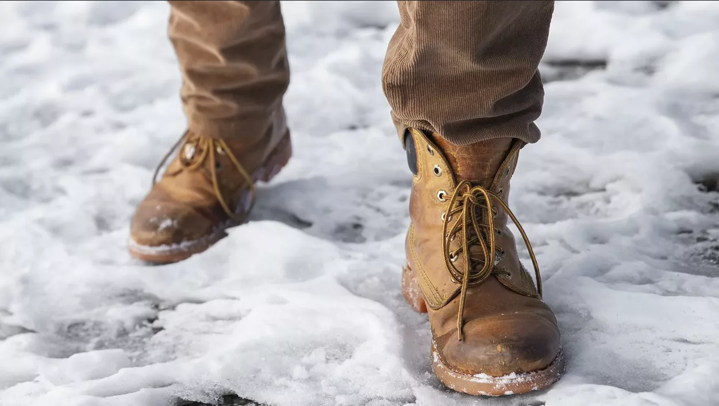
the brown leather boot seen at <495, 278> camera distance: 38.7 inches
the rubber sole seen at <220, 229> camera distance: 48.8 inches
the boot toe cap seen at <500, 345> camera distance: 36.4 inches
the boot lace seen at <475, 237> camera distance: 39.1 inches
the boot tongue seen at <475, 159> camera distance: 38.4 inches
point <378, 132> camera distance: 59.0 inches
